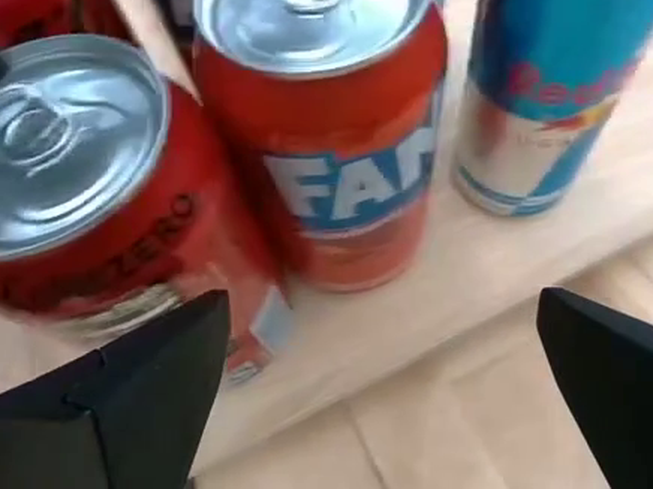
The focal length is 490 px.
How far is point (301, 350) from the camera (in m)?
0.197
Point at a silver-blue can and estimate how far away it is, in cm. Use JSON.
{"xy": [572, 5], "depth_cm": 12.2}
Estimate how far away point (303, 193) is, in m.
0.134
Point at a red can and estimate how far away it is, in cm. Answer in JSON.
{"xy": [66, 184], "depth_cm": 9.1}
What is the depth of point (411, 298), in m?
0.204
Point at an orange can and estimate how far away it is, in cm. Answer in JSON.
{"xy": [322, 45], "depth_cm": 10.5}
